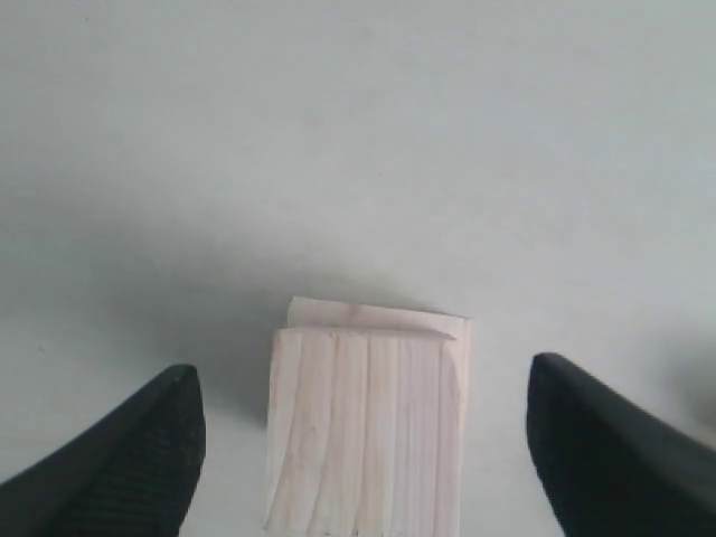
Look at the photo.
What is the true 3D distance from the surface at 518,144 to the surface at 266,289?
=> The distance of the surface at 518,144 from the surface at 266,289 is about 16.7 cm.
Looking at this photo, what's the depth of the surface at 210,95?
=> The distance from the camera to the surface at 210,95 is 33.9 cm.
distance from camera to the surface at 266,289?
=> In camera coordinates, the surface at 266,289 has a depth of 32.3 cm.
